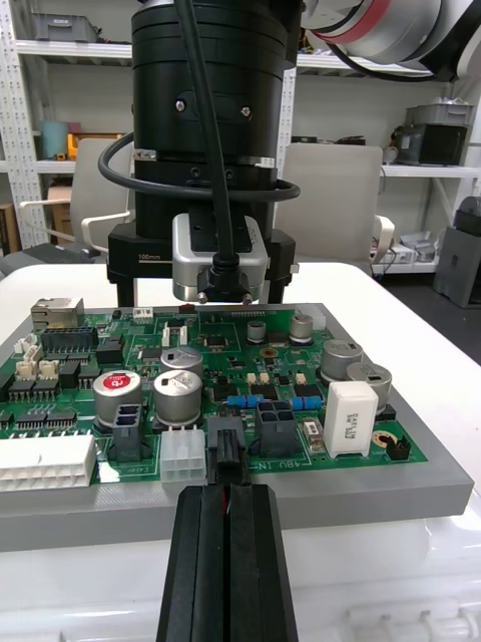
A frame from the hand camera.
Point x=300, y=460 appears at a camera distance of 13.5 cm.
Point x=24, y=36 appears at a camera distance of 210.3 cm.
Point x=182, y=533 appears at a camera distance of 9.0 cm.
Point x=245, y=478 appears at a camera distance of 11.4 cm.
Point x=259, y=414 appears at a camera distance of 14.1 cm.
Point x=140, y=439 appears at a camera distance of 13.5 cm.
